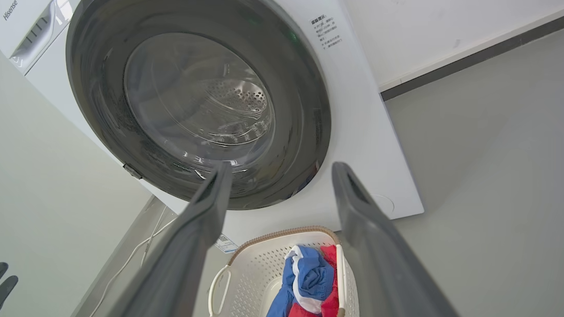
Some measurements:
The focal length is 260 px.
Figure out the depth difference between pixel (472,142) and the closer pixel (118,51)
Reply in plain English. 27.9 cm, approximately.
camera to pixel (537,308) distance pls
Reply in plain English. Estimated at 40.3 cm.
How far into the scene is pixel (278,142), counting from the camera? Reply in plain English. 48.7 cm or so.
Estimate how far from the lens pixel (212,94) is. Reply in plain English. That's 50.7 cm.
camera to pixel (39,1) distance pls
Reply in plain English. Depth: 40.1 cm.
